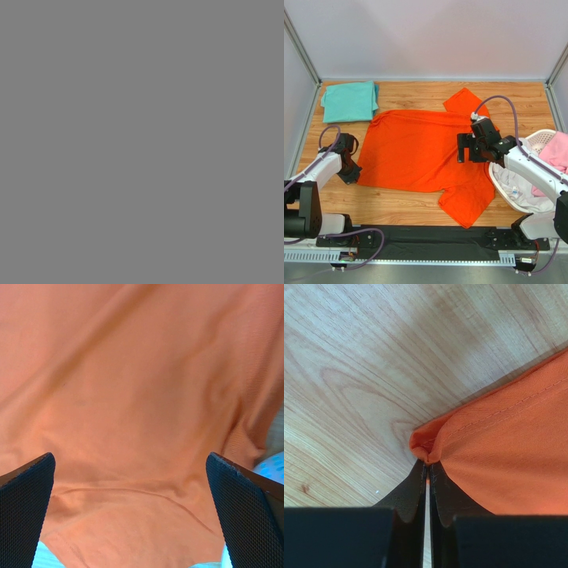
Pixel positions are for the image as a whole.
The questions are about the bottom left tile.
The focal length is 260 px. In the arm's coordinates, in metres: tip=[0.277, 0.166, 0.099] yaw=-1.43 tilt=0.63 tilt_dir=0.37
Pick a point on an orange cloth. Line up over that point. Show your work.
Orange cloth: at (120, 402)
Where the gripper would land: (148, 419)
Gap right in the picture ≈ -0.025 m
Gap up in the picture ≈ 0.016 m
Picture right, in the arm's axes = (cos(yaw), sin(yaw)) = (cos(-1.43), sin(-1.43)) = (0.140, -0.990)
Picture up, in the arm's axes = (-sin(yaw), cos(yaw)) = (0.990, 0.140)
Move = gap right × picture right + gap up × picture up = -0.025 × (0.140, -0.990) + 0.016 × (0.990, 0.140) = (0.012, 0.027) m
Target = tip + move = (0.277, 0.166) + (0.012, 0.027) = (0.289, 0.193) m
Distance to move = √(0.012² + 0.027²) = 0.030 m
Lined up to begin with (within 0.02 m)? 0.030 ≥ 0.02, so no
